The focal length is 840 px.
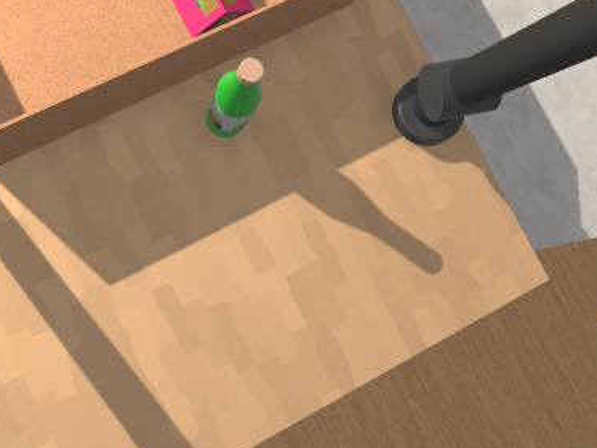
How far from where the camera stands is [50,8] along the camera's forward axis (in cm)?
118.8

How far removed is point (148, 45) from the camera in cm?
121.3

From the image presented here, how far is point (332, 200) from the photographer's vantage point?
1245mm

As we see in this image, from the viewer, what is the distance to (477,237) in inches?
50.67
